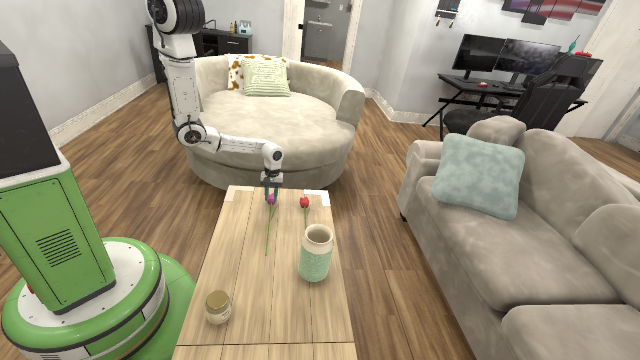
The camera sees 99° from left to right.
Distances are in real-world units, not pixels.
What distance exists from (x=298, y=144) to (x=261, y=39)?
10.261 feet

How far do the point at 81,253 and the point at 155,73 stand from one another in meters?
3.958

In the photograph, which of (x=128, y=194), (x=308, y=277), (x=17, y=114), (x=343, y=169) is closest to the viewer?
(x=17, y=114)

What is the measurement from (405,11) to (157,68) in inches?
136.74

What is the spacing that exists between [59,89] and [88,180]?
94.9cm

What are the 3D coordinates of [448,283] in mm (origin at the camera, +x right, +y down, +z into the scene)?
(669, 539, 1441)

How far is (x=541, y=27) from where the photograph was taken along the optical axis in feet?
11.162

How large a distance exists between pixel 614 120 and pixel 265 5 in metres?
5.591

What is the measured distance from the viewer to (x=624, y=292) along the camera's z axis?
1.100 m

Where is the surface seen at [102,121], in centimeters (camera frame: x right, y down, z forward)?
(-222.0, -59.7, 282.3)

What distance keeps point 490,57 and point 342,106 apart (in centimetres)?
229.9

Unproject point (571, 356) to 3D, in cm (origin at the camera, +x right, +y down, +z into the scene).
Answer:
(79.0, 55.4, 86.9)

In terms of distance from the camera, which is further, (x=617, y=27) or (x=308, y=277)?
(x=617, y=27)

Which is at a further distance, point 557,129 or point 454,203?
point 557,129

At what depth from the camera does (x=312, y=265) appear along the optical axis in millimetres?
949

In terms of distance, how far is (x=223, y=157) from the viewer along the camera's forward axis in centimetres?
173.9

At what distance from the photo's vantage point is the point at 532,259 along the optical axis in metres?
1.212

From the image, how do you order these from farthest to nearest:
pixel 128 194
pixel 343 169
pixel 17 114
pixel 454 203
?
pixel 343 169
pixel 128 194
pixel 454 203
pixel 17 114

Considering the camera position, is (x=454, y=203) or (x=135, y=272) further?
(x=454, y=203)

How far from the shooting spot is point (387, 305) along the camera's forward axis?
1.487 metres

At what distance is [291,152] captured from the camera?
174.9 centimetres

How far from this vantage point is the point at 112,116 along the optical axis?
2.945 m

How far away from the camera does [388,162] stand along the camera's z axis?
9.417 feet
